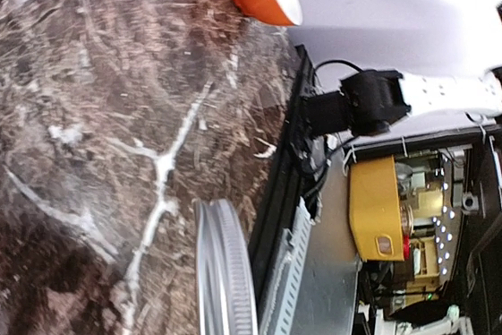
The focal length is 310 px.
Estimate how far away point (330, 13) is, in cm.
48.8
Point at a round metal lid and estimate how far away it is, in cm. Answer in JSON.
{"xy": [226, 298], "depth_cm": 6.3}
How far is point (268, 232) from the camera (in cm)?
30.5
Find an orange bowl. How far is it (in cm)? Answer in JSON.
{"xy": [266, 1], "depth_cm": 28.2}
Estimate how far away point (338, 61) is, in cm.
55.6
